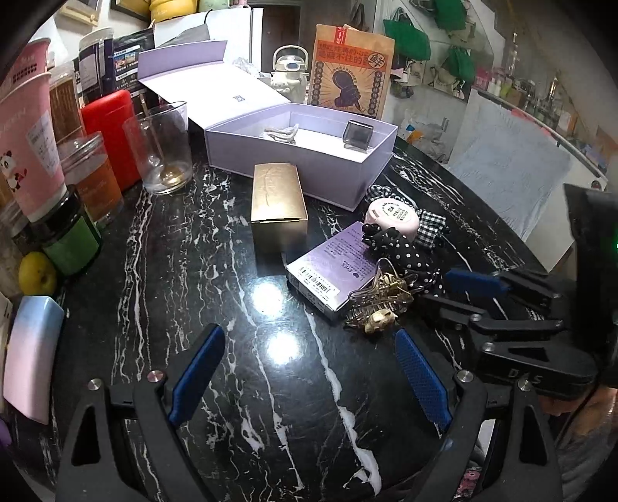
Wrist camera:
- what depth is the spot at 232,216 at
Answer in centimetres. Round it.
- 23 centimetres.
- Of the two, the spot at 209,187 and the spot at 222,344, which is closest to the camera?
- The spot at 222,344.
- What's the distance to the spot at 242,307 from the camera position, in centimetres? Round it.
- 17 centimetres.
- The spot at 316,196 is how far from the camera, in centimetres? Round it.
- 26 centimetres.
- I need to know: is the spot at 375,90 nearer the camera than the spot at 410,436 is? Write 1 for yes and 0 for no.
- 0
